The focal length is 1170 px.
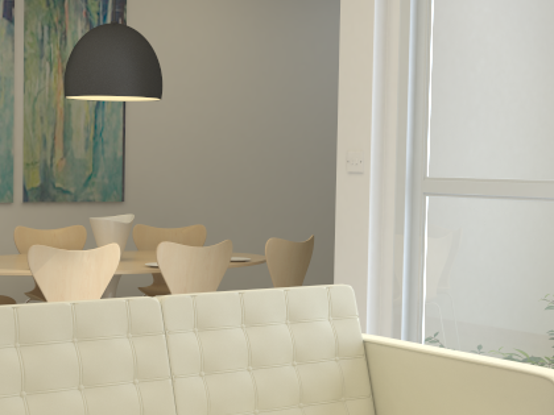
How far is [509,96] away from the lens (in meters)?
5.42

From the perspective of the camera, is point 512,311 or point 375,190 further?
point 375,190

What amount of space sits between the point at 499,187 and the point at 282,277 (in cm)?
182

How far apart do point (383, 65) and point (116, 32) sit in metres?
1.76

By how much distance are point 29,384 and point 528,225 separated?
286cm

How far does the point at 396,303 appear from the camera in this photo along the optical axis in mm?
5907

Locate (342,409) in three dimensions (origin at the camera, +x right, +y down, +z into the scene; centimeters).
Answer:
(21, 66, 383)

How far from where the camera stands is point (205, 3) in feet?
29.6

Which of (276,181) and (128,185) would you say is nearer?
(128,185)

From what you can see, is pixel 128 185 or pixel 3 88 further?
pixel 128 185

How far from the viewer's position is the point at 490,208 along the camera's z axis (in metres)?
5.51

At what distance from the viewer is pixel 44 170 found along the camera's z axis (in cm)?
820

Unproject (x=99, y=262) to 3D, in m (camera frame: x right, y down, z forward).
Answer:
(-0.92, 0.29, 6.03)

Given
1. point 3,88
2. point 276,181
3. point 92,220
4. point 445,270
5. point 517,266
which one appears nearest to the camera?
point 517,266

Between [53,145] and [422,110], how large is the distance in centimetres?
333

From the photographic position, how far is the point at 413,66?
19.2 ft

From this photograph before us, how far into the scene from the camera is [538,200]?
5.29 m

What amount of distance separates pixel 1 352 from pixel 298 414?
3.39 ft

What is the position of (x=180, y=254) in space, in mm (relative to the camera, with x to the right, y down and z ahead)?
(-528, 258, 6321)

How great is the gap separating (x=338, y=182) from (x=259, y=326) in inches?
97.8

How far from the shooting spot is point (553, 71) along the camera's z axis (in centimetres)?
523

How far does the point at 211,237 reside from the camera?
9162 mm

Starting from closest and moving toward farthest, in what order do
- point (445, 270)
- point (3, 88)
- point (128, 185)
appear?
point (445, 270) → point (3, 88) → point (128, 185)
